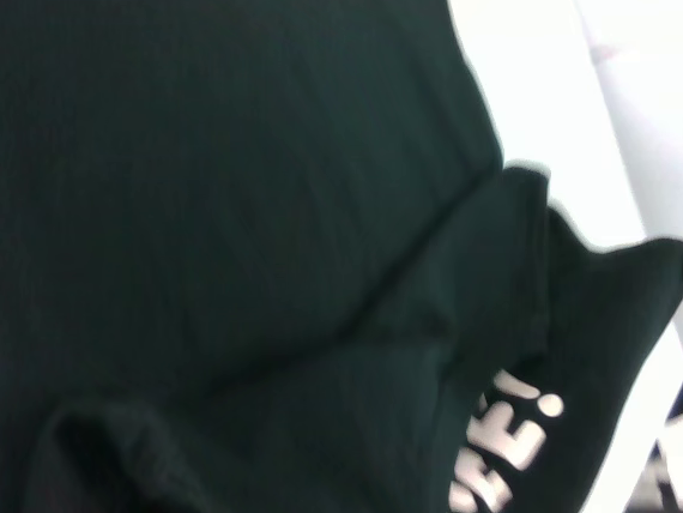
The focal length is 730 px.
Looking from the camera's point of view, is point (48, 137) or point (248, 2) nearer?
point (48, 137)

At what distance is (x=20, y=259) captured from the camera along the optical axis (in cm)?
25.2

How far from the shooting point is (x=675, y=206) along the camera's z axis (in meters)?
0.843

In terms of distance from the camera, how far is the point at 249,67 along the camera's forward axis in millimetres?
375

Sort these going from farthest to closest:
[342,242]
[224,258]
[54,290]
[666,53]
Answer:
[666,53]
[342,242]
[224,258]
[54,290]

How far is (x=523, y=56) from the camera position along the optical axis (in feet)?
2.304

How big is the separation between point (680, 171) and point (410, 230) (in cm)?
51.3

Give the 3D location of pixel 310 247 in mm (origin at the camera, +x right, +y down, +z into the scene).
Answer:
(-16, -5, 376)

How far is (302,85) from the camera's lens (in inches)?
15.98

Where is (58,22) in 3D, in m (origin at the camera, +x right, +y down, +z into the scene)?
(-0.111, -0.092, 0.291)

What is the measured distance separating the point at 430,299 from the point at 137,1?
0.227 m

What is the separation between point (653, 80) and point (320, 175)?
22.63 inches

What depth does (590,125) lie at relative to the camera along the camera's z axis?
0.811m

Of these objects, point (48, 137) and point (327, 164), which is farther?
point (327, 164)

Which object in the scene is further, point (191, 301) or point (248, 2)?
point (248, 2)

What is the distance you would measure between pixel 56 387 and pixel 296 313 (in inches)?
5.10

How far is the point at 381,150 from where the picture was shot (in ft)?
1.481

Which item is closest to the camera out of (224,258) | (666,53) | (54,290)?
(54,290)

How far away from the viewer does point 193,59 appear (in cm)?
34.5

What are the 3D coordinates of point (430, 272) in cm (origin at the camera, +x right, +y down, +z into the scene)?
(5.5, 1.0, 44.6)

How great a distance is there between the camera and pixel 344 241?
40.0 cm

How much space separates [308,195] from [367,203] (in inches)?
2.05

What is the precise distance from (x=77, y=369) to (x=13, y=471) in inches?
1.56
